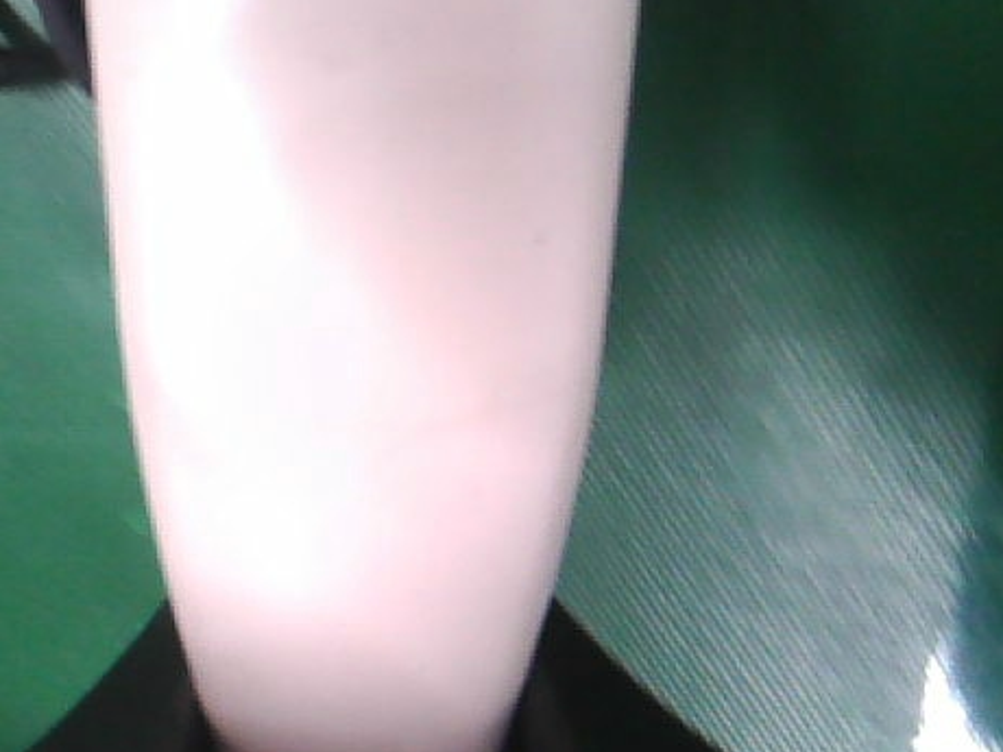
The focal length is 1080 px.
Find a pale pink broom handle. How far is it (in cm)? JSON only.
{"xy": [347, 310], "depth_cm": 7.9}
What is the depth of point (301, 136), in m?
0.075
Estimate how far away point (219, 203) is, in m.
0.078
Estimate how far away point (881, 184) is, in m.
0.134
